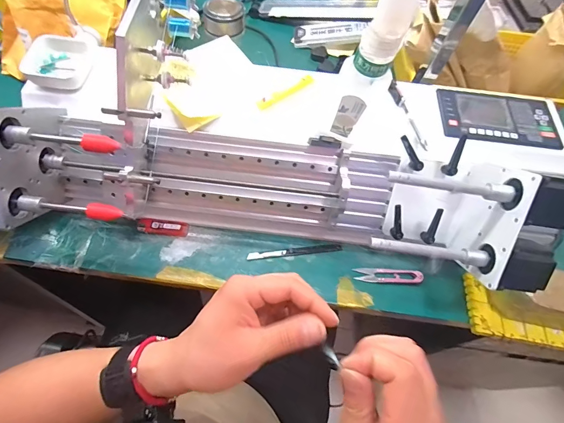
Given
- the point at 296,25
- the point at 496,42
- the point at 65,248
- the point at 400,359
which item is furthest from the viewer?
the point at 296,25

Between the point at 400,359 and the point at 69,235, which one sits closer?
the point at 400,359

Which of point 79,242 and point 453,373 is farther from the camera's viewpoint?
point 453,373

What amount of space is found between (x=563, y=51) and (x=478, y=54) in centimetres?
12.9

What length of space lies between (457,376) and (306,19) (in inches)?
47.26

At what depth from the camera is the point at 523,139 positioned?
19.71 inches

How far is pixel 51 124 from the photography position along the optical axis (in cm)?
42.3

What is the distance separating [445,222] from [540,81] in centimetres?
37.8

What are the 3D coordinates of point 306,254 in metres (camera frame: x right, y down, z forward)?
(0.036, 0.068, 0.526)

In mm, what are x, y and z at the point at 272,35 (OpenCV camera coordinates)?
(-26, -425, 801)

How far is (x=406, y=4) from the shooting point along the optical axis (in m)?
0.312

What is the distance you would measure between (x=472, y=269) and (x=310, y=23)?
68.0 centimetres

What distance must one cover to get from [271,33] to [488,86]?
0.483 meters

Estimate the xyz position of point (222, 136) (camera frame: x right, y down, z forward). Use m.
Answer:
(-0.088, -0.109, 0.477)

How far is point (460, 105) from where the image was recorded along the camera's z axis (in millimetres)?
515

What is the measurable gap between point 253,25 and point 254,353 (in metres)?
0.795

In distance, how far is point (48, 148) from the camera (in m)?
0.431

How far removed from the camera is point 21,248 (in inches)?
18.49

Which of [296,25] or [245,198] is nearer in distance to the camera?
[245,198]

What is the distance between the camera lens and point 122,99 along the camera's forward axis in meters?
0.365

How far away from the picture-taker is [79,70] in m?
0.466

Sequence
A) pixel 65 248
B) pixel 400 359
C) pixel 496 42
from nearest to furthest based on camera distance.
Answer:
pixel 400 359
pixel 65 248
pixel 496 42

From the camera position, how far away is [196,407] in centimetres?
39.0
